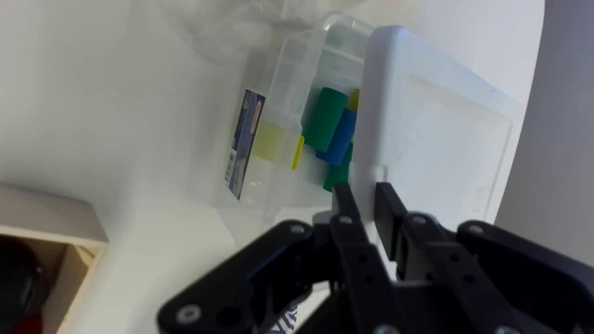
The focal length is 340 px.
(1) how far is the surface at (145, 36) from the surface at (9, 311) in real life
Roughly is fine.
Solution: About 188 millimeters, straight-line.
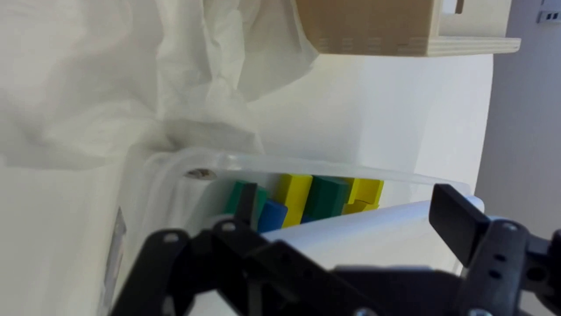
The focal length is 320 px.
(2) how far is the wrap seen at (175, 87) from the lunchbox seen at (307, 166) in real life
Roughly is fine.
Solution: About 178 millimeters, straight-line.
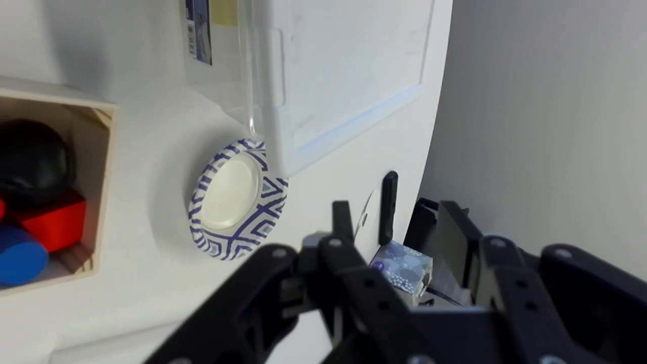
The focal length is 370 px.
(3) how far is the surface at (290, 257) from the patterned bowl seen at (232, 194) in real life
Roughly is fine.
Solution: About 355 millimeters, straight-line.
